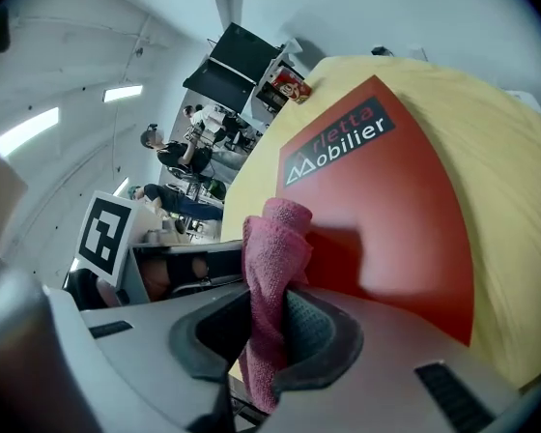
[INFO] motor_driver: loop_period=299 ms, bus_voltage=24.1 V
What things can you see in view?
I can see a pink cloth, a red board with lettering, a yellow surface, a black-and-white square marker, dark monitors, ceiling lights and some people.

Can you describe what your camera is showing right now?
My gripper is holding a bunched-up pink cloth over a red board with writing on it, which lies on a pale yellow surface, with people and equipment in the room behind.

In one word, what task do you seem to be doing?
Wiping

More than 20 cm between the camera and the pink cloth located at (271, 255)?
nope

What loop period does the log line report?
The log line reports a loop period of 299 ms.

